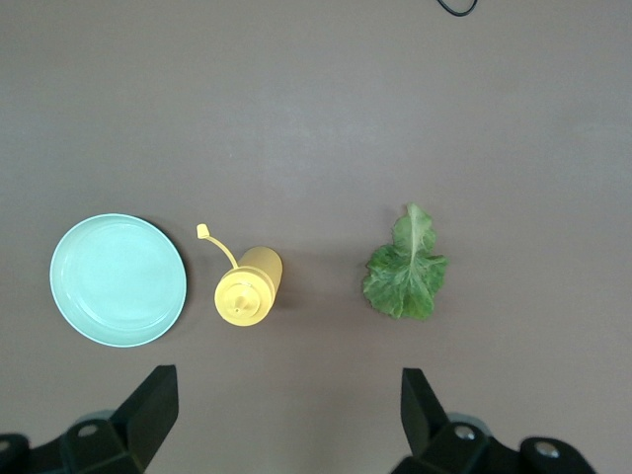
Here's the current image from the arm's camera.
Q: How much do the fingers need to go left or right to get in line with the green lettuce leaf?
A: Right by 136 mm
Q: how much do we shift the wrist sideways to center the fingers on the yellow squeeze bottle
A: Left by 61 mm
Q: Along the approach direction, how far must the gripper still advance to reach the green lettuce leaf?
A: Around 387 mm
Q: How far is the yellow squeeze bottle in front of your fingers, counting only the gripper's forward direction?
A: Around 232 mm
